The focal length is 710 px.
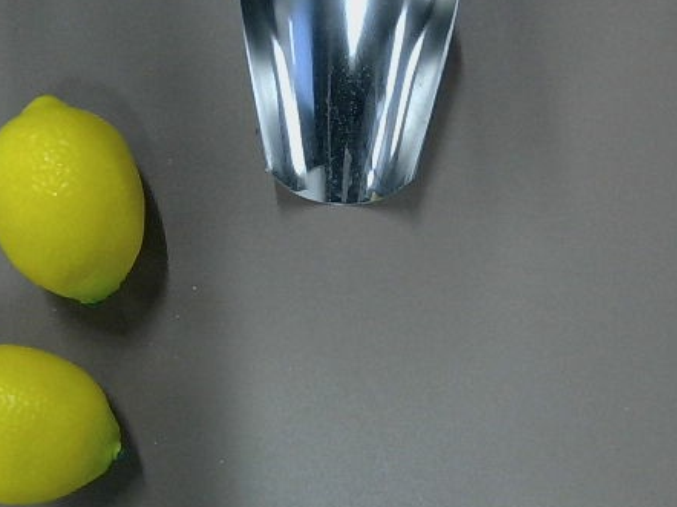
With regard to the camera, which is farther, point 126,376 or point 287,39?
point 126,376

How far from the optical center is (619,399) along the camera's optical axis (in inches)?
13.97

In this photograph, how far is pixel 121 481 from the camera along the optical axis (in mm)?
362

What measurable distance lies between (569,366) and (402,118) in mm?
149

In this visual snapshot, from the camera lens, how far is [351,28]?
0.318 m

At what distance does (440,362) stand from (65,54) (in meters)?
0.243

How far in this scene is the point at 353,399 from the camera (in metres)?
0.357

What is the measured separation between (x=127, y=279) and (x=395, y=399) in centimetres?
14.8

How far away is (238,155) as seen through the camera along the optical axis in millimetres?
354

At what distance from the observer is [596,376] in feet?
1.163

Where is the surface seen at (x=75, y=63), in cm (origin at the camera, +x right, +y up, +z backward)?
(-13.1, 9.5, -35.4)

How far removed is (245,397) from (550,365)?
0.154 m

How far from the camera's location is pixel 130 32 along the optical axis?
13.87 inches

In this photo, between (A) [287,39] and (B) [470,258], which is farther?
(B) [470,258]

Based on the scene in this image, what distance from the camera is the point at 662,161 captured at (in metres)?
0.349

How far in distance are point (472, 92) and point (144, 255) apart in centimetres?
18.3

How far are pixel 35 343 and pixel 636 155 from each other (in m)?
0.315

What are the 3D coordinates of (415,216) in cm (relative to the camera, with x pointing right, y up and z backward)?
(3.9, 1.8, -35.3)

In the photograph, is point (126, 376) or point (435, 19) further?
point (126, 376)

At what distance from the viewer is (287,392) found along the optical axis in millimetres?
358

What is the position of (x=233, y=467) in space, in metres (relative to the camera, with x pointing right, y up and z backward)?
(-0.053, -0.109, -0.360)
